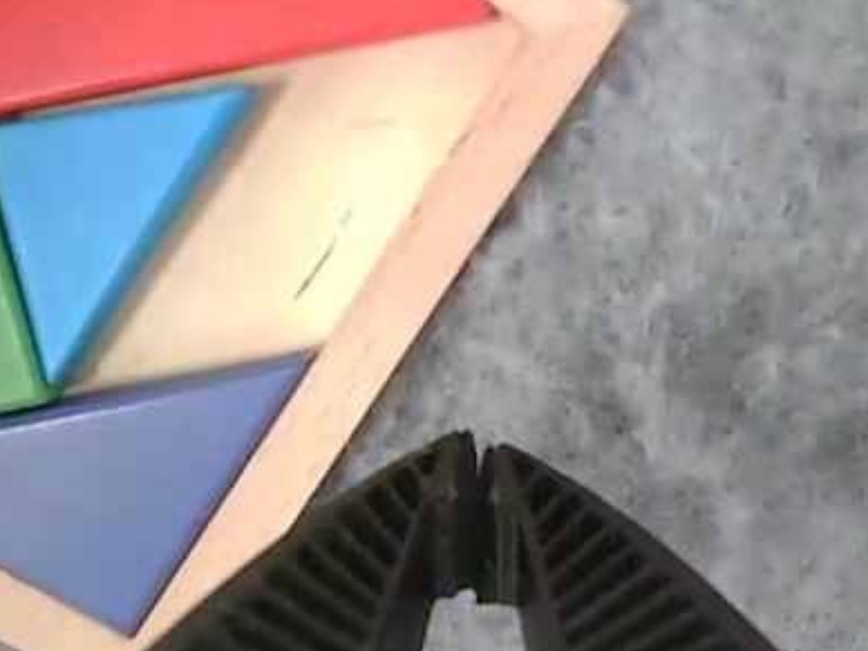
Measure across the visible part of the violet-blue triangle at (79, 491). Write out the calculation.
True span: about 3.3 cm
Edges: (61, 402), (108, 627)
Span in the image = sqrt((108 - 61)^2 + (627 - 402)^2) = 230 px
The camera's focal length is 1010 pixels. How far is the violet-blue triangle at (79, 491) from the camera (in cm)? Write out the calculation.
Distance = focal length * true span / span in the image = 1010 * 3.3 / 230 = 14.5 cm
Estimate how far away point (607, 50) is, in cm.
14.1
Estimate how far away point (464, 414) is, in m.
0.15
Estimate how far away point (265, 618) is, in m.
0.10
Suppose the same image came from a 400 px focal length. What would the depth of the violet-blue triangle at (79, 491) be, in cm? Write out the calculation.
Distance = focal length * true span / span in the image = 400 * 3.3 / 230 = 5.7 cm
